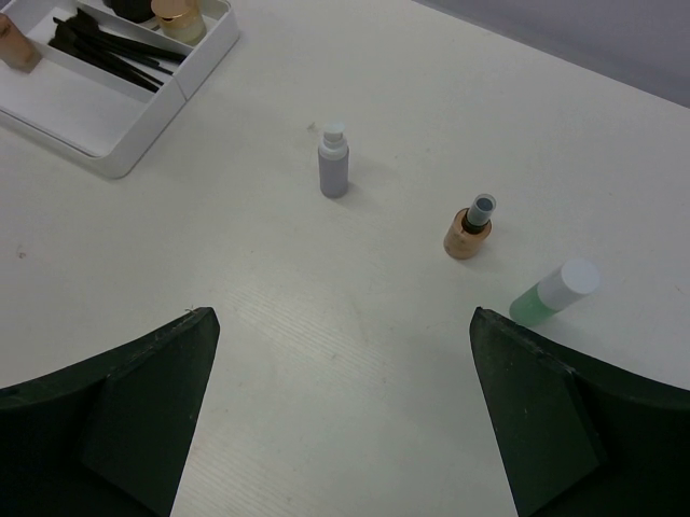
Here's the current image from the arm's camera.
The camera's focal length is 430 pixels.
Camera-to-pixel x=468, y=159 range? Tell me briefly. Looking through the camera, pixel x=468, y=159 is about 494 mm away.
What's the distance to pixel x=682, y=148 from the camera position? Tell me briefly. In camera coordinates, pixel x=682, y=148 has a depth of 495 mm.
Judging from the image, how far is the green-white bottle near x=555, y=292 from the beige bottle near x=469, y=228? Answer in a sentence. Measured in 3D, the distance from the green-white bottle near x=555, y=292 to the beige bottle near x=469, y=228 is 97 mm.
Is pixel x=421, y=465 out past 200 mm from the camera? yes
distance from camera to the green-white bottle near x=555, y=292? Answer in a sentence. From the viewpoint of this photo, the green-white bottle near x=555, y=292 is 338 mm away.
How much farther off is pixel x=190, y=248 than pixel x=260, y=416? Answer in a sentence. Relative to the camera, pixel x=190, y=248 is deeper than pixel x=260, y=416 by 62 mm.
